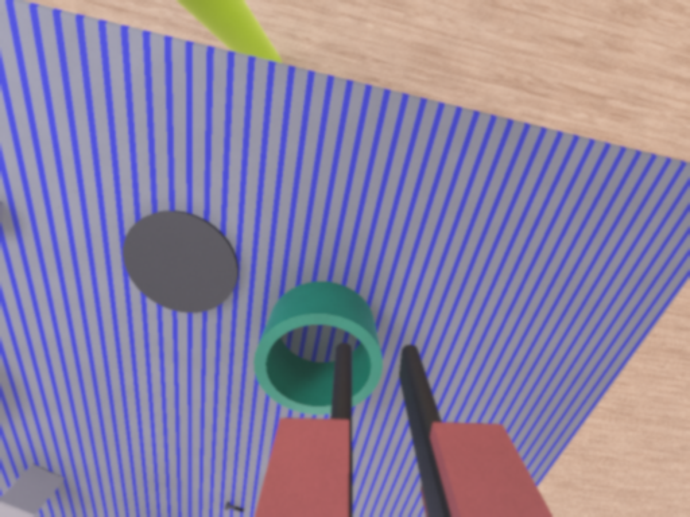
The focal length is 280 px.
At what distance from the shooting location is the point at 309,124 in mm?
185

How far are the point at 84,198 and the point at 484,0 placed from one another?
3.800 ft

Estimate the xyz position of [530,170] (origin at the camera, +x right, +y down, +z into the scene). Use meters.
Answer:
(0.133, -0.063, 0.200)

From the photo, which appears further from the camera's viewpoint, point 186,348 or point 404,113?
point 186,348

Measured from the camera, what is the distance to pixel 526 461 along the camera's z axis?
32.1cm

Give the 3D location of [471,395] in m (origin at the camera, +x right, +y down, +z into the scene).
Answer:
(0.127, 0.138, 0.280)

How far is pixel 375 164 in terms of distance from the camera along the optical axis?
19.6 cm

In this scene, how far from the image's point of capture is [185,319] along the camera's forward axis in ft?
0.784

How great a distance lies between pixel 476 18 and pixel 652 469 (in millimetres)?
2685

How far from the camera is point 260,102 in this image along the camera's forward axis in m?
0.180

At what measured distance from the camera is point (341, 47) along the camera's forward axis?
881mm

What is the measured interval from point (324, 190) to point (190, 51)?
0.114m

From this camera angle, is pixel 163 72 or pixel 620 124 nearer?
pixel 163 72

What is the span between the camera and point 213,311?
0.237 meters

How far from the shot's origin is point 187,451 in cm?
30.0

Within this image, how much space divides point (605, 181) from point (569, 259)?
0.204ft

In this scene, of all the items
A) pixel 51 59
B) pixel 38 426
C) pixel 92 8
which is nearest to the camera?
pixel 51 59
